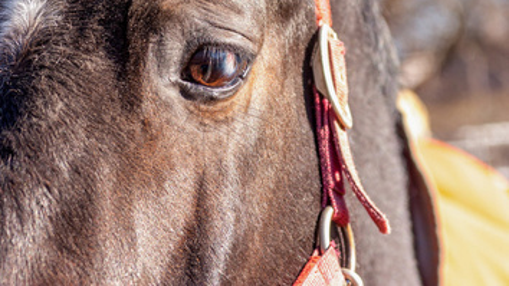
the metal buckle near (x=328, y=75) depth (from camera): 59.2 centimeters
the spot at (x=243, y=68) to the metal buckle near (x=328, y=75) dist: 6.7 centimeters
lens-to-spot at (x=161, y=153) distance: 52.2 centimeters
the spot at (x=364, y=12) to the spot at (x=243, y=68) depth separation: 16.5 centimeters
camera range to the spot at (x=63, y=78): 51.9 centimeters
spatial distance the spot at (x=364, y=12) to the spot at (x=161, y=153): 25.2 centimeters
